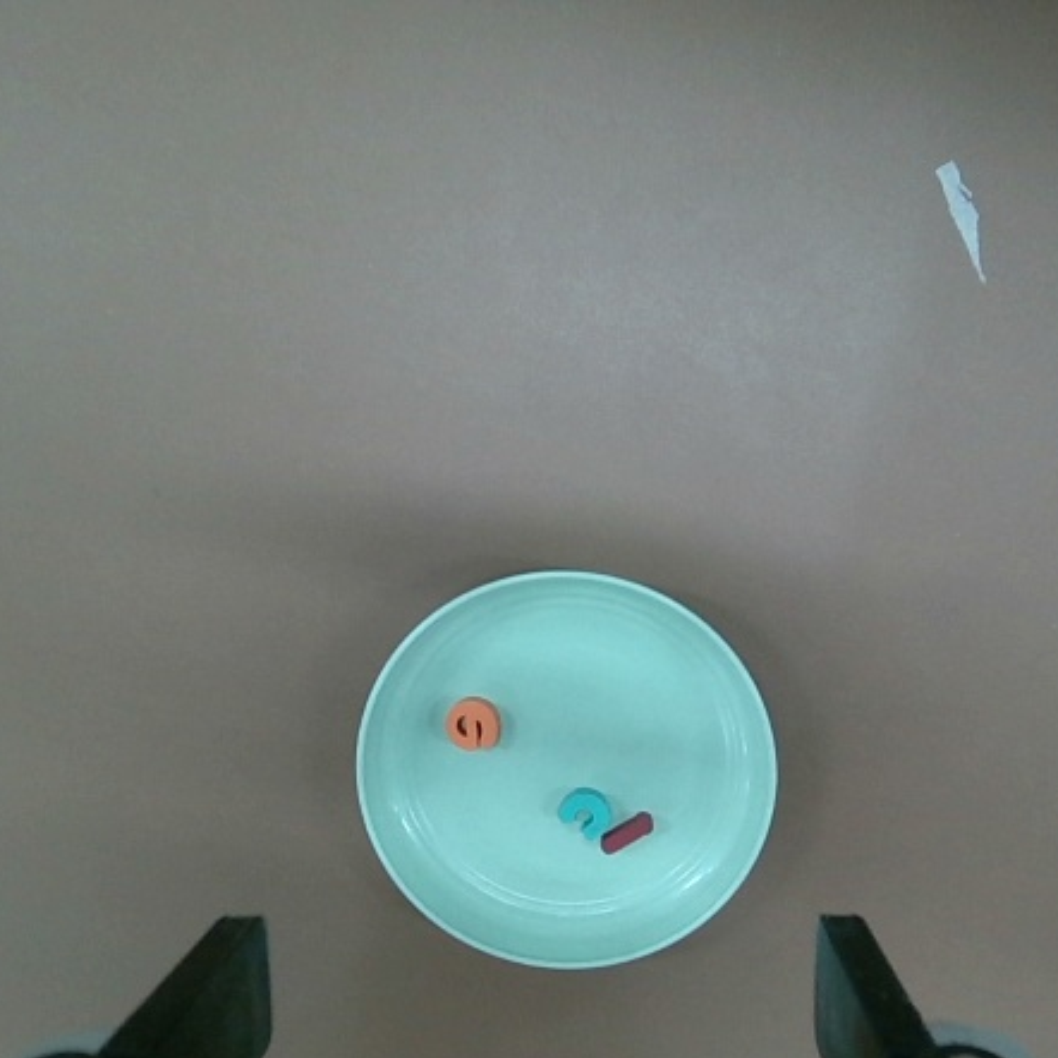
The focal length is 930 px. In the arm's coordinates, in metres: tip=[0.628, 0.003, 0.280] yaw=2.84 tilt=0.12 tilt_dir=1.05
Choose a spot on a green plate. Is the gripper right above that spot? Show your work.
Green plate: at (621, 695)
Spot straight below the gripper: (596, 597)
Gap right in the image ~ 0.010 m
Gap up in the image ~ -0.050 m
Image right, in the arm's axes = (cos(yaw), sin(yaw)) = (cos(2.84), sin(2.84)) = (-0.955, 0.297)
Image up, in the arm's axes = (-sin(yaw), cos(yaw)) = (-0.297, -0.955)
Move = gap right * image right + gap up * image up = 0.010 * (-0.955, 0.297) + (-0.050) * (-0.297, -0.955) = (0.005, 0.051) m
Target = tip + move = (0.628, 0.003) + (0.005, 0.051) = (0.633, 0.054) m
Distance to move = sqrt(0.005**2 + 0.051**2) = 0.051 m
Lined up (within 0.02 m)? 0.051 >= 0.02, so no
